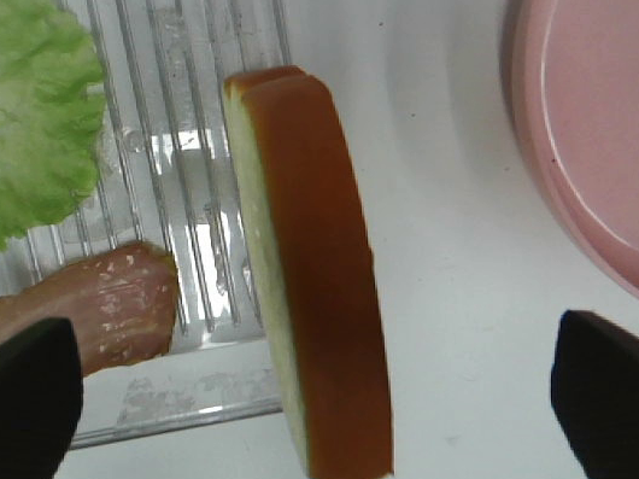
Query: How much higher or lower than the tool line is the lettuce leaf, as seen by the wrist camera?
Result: Up: 25 millimeters.
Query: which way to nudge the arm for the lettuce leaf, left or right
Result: Left.
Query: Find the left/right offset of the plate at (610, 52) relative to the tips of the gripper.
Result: Right: 123 millimeters.
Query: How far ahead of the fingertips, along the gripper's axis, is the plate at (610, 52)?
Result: Roughly 149 millimeters.
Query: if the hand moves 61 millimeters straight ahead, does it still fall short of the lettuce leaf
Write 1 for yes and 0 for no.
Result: 1
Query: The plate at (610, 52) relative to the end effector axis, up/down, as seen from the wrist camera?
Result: Up: 42 millimeters.
